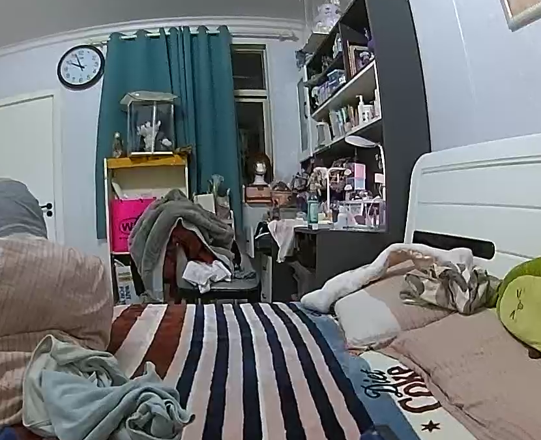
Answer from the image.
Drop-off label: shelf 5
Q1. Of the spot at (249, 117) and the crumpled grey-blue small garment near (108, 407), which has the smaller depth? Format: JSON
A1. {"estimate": "crumpled grey-blue small garment near (108, 407)"}

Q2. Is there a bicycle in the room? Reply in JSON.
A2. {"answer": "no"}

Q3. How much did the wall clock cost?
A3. Can't tell from the photo.

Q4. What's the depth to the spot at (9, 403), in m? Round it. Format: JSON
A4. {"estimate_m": 0.5}

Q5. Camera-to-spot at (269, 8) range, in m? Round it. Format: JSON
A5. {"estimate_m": 3.1}

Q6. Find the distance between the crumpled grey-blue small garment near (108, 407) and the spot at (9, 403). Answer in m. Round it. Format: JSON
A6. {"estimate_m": 0.2}

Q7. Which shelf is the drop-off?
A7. The drop-off is shelf 5.

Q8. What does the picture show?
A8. A cluttered bedroom with a striped bed cover, a chair piled with clothes, and a desk with shelves in the background.

